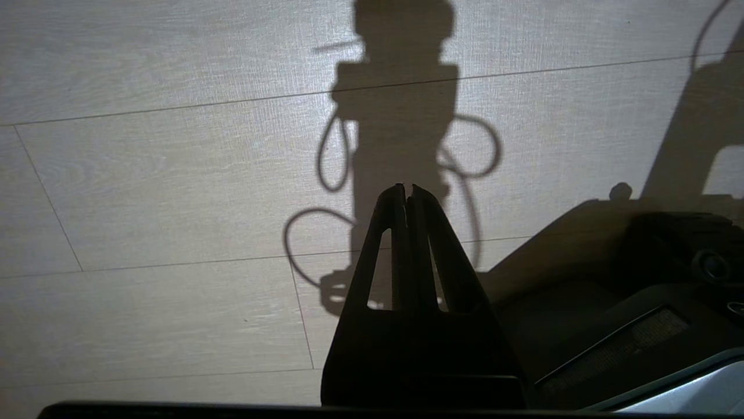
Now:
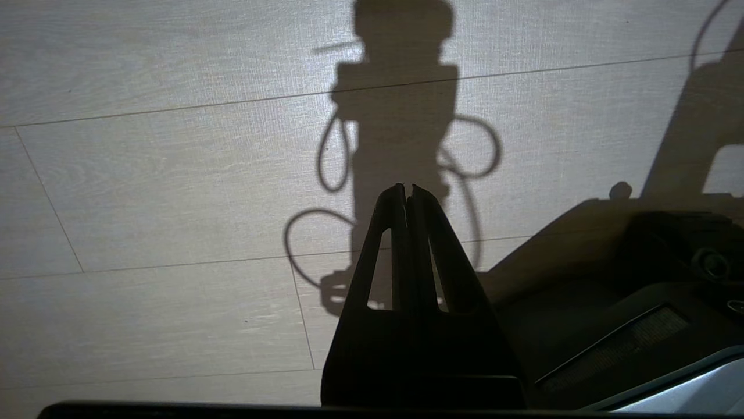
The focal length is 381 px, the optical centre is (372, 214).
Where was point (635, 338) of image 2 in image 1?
[635, 340]
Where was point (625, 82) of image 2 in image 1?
[625, 83]
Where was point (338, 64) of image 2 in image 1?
[339, 63]
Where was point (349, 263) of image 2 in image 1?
[348, 263]
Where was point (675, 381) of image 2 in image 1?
[674, 383]
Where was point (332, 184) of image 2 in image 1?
[332, 183]
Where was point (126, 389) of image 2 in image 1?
[125, 388]
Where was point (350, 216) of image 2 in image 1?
[350, 216]
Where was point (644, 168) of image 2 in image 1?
[644, 169]
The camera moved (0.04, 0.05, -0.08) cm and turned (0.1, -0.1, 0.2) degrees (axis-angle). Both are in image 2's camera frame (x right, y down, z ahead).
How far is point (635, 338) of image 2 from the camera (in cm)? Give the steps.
Match in image 1: (635, 340)
Lens distortion: small
Without the rotation = (635, 340) rotated by (-0.1, 0.1, -0.2) degrees = (637, 340)
Shift in x = 637 - 635 = 2 px, too small to triangulate
Estimated depth: about 28.4 cm
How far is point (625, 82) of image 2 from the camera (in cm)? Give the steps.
Match in image 1: (625, 83)
Lens distortion: small
Without the rotation = (625, 83) rotated by (-0.1, 0.1, -0.2) degrees = (625, 83)
Shift in y = 83 - 82 = 1 px, too small to triangulate
Estimated depth: about 40.1 cm
